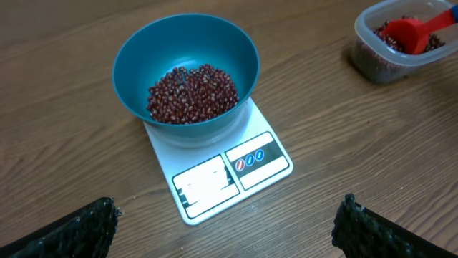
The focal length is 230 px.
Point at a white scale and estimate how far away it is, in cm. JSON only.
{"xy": [220, 168], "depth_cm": 29.3}
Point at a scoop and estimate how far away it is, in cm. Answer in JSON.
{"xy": [409, 31], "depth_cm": 33.8}
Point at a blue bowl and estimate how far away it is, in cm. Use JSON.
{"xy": [189, 40], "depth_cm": 32.7}
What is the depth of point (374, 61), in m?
0.343
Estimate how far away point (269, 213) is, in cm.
28.6
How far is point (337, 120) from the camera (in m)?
0.347
